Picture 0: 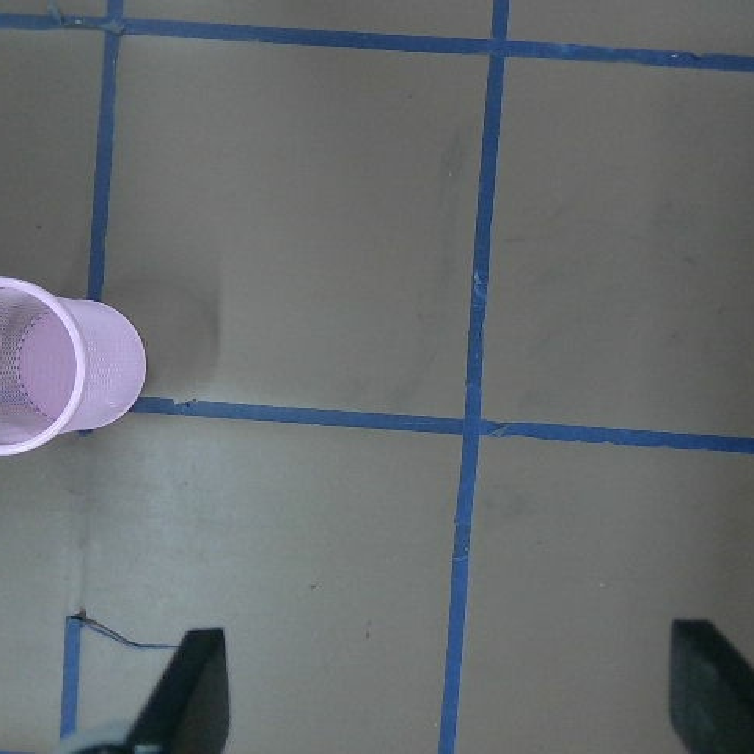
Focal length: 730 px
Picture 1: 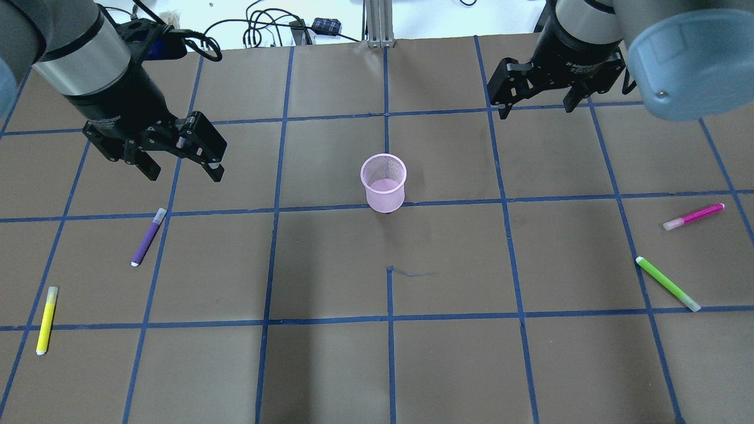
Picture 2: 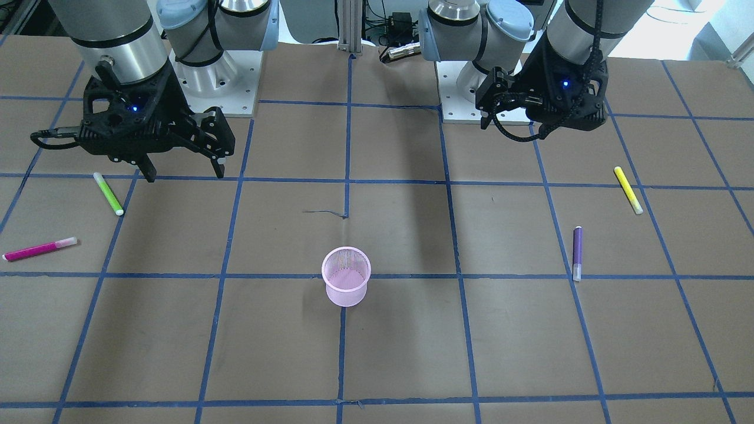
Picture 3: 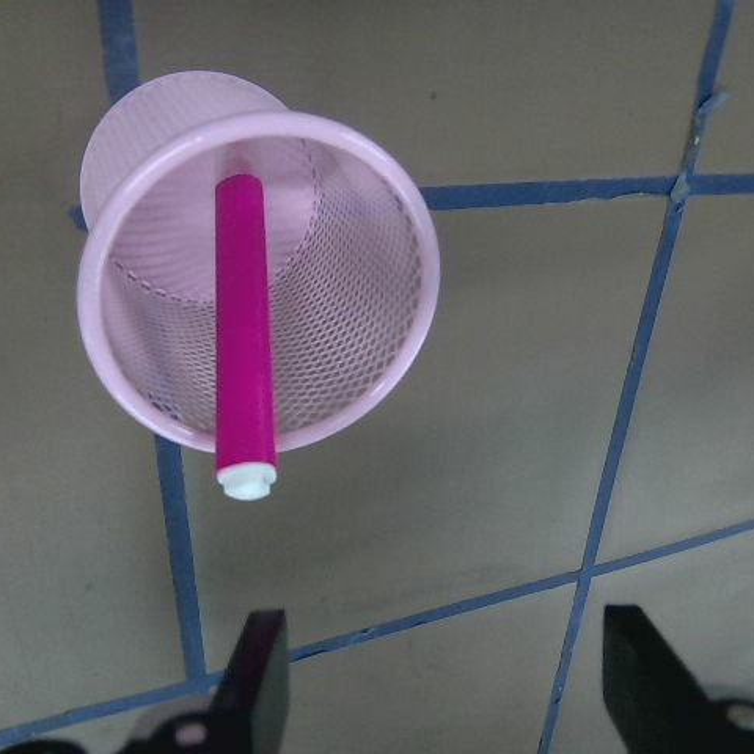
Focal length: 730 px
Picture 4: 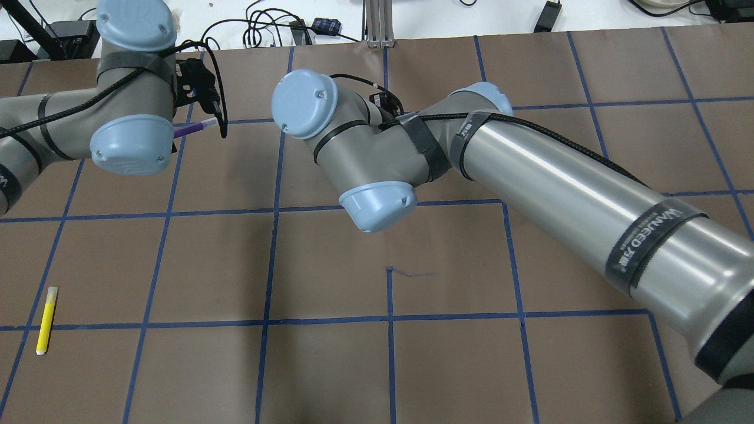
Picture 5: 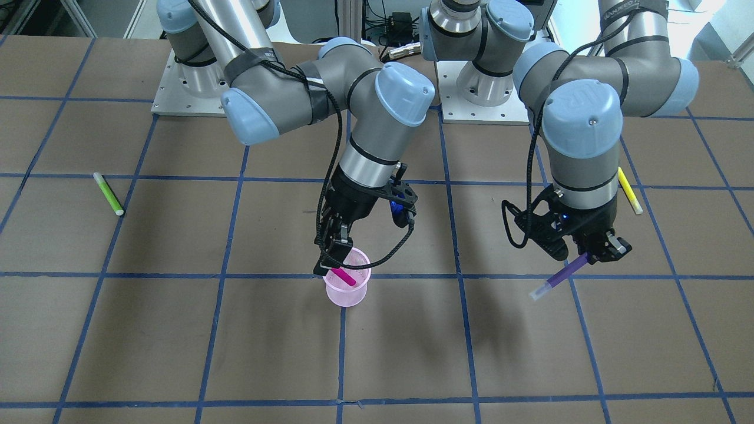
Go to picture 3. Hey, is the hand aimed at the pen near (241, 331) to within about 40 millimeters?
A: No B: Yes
A
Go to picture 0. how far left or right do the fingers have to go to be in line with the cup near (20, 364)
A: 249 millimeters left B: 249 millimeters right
A
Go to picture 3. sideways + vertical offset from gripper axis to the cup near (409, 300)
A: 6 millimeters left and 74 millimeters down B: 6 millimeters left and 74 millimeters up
B
